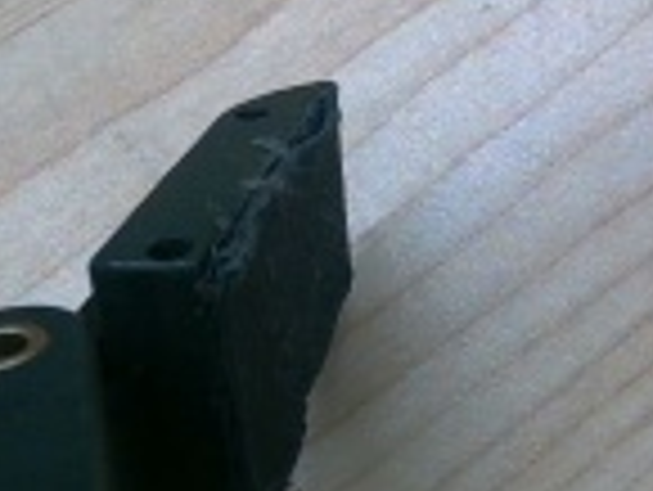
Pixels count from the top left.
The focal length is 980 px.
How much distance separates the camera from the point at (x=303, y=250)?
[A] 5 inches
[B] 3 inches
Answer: B
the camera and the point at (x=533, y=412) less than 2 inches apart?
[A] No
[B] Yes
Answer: A
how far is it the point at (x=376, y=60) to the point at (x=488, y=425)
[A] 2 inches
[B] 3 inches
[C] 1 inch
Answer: A
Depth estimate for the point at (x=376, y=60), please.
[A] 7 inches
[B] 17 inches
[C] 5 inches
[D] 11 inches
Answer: C
